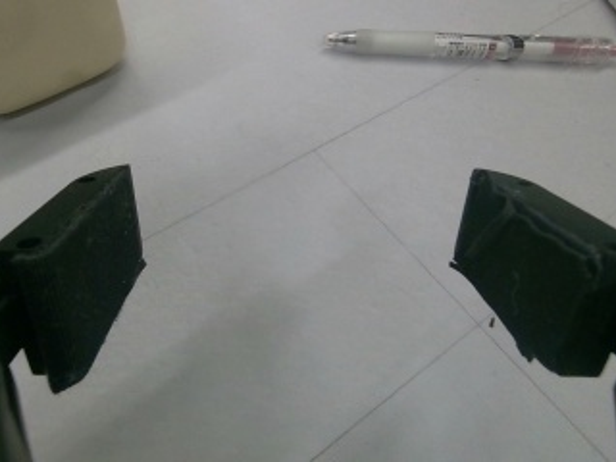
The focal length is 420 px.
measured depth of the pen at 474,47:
216 millimeters.
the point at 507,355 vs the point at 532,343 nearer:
The point at 532,343.
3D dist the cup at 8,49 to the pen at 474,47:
210 millimeters.
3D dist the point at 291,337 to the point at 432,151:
103 millimeters.
